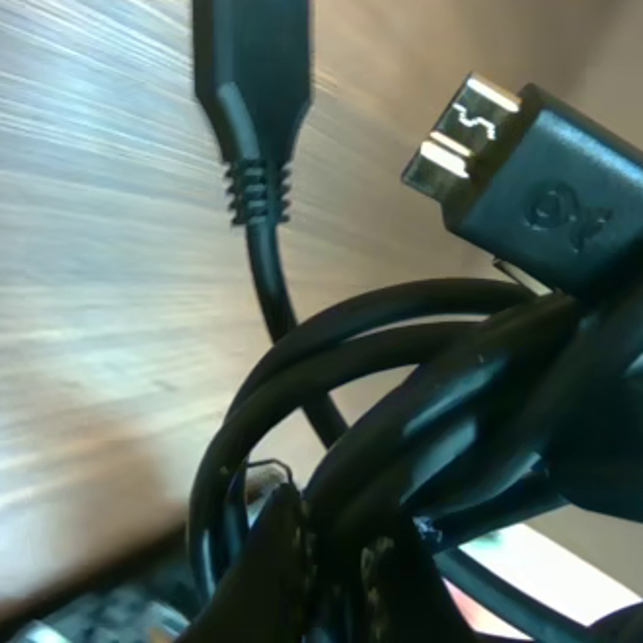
What width must the gripper clear to close on the plug at (552, 193) (cm)? 2.1 centimeters
Estimate the actual length of the plug at (552, 193). I need it in cm. 3.2 centimeters
